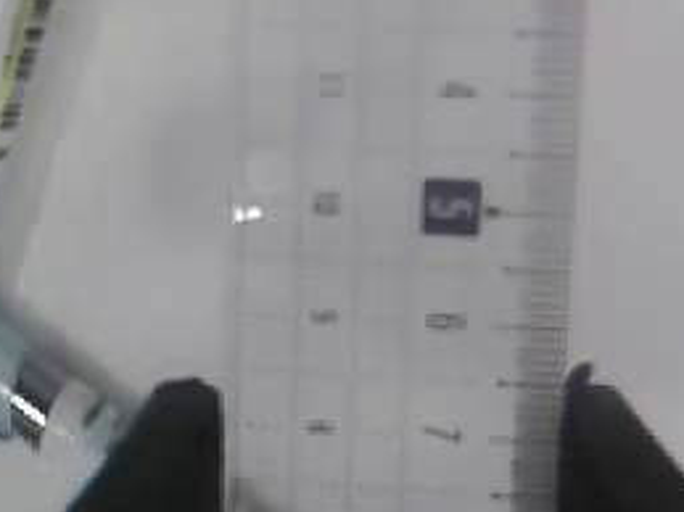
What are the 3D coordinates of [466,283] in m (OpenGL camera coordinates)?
(0.011, -0.002, -0.116)

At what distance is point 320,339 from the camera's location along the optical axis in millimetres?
118

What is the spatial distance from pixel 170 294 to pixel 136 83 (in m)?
0.031

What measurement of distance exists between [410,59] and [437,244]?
1.7 cm

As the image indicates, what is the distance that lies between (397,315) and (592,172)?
0.079 metres

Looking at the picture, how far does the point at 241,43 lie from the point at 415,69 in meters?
0.072

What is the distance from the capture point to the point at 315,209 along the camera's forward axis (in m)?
0.116

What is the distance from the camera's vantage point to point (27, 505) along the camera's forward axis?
199 millimetres

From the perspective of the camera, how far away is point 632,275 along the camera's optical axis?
0.191 meters

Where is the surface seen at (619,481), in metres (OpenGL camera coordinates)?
(0.021, -0.017, -0.099)

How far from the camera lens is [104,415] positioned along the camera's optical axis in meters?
0.191

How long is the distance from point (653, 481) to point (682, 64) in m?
0.097

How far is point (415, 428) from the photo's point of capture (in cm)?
11.8

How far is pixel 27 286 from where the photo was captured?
191 millimetres

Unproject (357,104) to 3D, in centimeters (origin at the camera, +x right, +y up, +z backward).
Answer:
(0.1, 1.3, -11.4)

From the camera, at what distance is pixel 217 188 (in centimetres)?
18.6

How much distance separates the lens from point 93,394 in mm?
191

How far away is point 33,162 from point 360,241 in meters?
0.085
